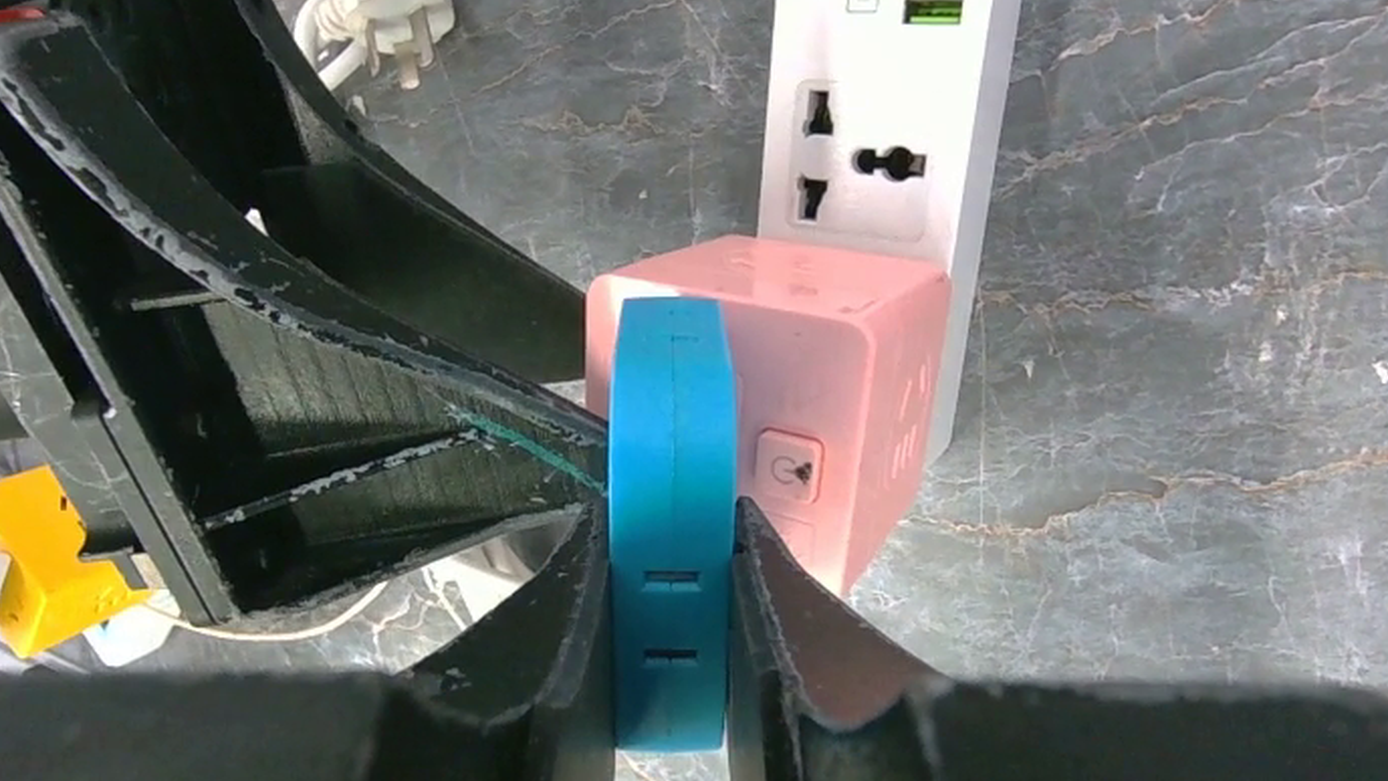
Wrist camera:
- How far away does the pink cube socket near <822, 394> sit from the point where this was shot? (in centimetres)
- 15.3 cm
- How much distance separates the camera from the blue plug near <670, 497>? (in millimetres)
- 113 mm
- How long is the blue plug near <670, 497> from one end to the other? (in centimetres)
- 7.0 cm
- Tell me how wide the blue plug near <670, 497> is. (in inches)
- 0.6 in
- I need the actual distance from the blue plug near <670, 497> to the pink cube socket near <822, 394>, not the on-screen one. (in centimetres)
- 5.0 cm
